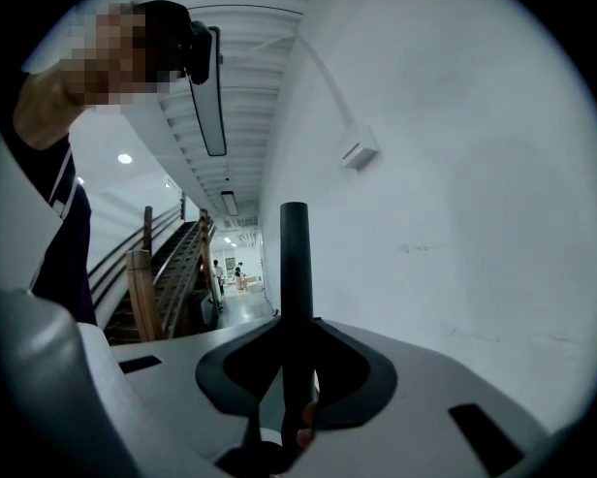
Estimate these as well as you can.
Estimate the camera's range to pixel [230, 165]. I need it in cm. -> 202.2 centimetres.
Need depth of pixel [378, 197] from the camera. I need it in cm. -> 30.6 centimetres.
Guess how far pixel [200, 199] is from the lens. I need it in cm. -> 253.5 centimetres.
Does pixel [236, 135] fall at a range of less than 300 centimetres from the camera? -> Yes.
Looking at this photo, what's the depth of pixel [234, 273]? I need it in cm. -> 508.3 centimetres.
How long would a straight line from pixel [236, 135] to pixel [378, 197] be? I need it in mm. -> 1883 millimetres.
